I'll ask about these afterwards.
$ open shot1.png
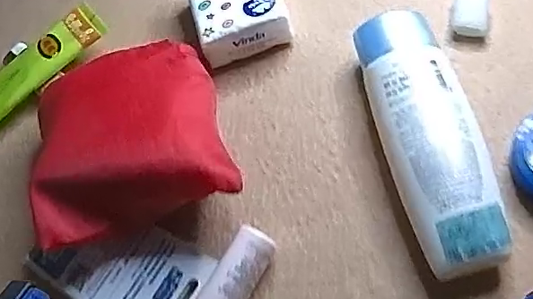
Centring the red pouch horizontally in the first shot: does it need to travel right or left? Right
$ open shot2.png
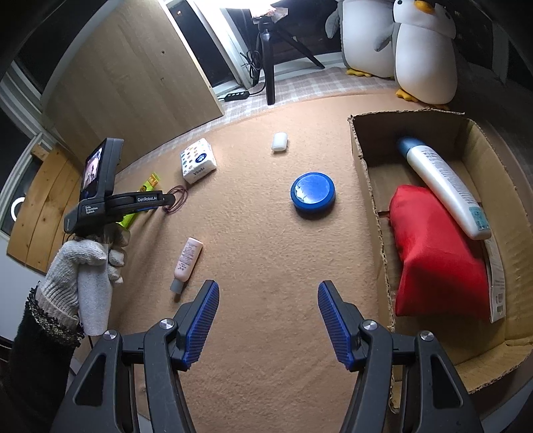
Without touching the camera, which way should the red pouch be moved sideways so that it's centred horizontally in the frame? Left
